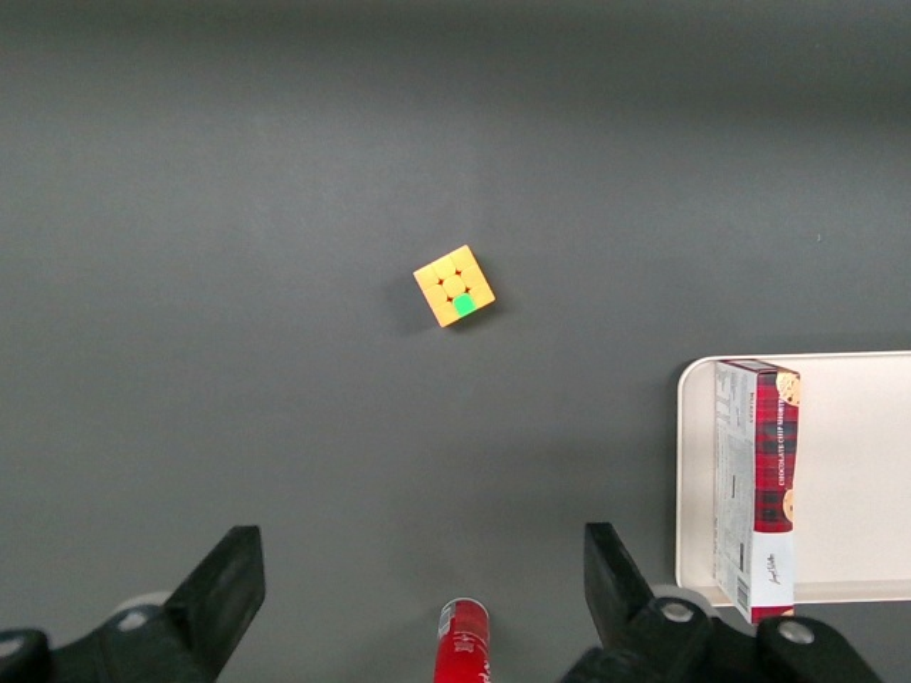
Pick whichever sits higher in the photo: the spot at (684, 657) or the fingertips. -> the fingertips
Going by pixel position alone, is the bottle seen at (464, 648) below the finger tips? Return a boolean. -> true
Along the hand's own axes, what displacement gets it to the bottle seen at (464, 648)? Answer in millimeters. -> 18mm to the right, 262mm down and 281mm forward
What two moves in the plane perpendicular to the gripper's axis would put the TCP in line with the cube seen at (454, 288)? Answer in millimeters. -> 10mm to the right and 51mm up
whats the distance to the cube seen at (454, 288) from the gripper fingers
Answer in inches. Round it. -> 14in
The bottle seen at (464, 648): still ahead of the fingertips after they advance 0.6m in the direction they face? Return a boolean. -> false
